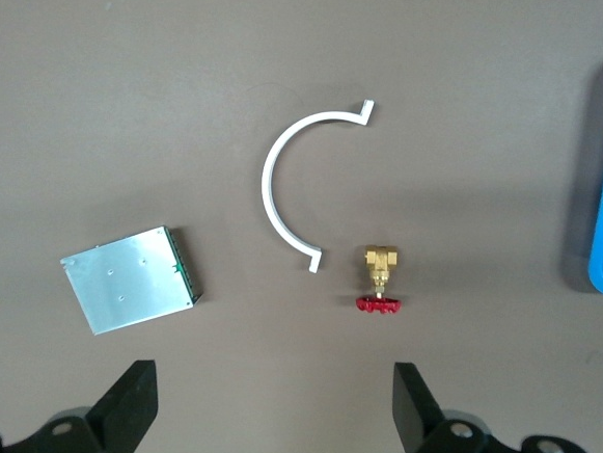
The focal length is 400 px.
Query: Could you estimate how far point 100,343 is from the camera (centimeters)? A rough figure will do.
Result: 52cm
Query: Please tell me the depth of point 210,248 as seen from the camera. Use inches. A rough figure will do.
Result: 19in
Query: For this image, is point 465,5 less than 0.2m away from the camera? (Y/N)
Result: N
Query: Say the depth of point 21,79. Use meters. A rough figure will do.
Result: 0.46m
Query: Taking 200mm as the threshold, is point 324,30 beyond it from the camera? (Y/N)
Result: Y
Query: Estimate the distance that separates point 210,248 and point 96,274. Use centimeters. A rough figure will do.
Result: 13cm
